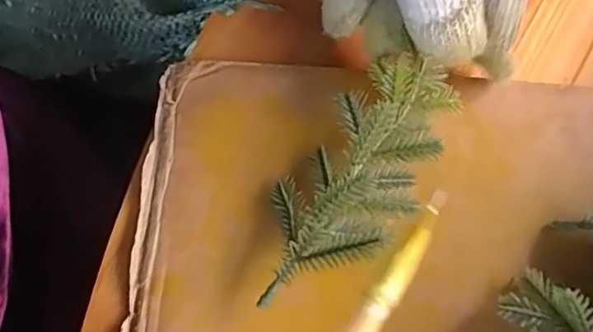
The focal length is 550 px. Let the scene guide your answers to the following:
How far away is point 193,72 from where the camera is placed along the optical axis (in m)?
0.244

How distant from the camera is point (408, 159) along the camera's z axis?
211mm

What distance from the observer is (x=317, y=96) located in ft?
0.779

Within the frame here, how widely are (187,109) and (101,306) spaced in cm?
8.8

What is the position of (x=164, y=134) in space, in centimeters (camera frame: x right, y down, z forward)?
(-5.7, -1.4, 23.7)

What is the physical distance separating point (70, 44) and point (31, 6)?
35mm

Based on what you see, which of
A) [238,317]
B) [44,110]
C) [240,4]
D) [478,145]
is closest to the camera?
[238,317]

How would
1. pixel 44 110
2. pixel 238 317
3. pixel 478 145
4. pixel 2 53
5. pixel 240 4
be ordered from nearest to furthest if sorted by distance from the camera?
pixel 238 317 → pixel 478 145 → pixel 240 4 → pixel 2 53 → pixel 44 110

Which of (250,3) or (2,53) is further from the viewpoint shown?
(2,53)

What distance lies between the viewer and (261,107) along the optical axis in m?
0.238

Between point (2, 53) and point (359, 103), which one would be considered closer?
point (359, 103)

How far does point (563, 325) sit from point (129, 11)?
0.238 meters

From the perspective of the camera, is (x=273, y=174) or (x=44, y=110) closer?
(x=273, y=174)

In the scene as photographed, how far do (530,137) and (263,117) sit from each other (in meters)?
0.115

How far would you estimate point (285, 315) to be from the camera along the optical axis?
0.694 ft

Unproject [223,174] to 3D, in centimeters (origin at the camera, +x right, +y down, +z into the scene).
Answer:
(-3.0, 0.4, 22.8)

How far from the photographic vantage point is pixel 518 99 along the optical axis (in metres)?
0.241

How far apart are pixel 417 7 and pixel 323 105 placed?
5.9cm

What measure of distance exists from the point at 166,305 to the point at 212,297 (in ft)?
0.059

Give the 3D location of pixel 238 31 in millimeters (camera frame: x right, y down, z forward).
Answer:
(-27, -62, 254)

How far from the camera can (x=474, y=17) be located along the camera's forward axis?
195mm

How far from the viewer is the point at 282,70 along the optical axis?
244 millimetres

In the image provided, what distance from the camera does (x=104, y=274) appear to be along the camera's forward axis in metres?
0.221
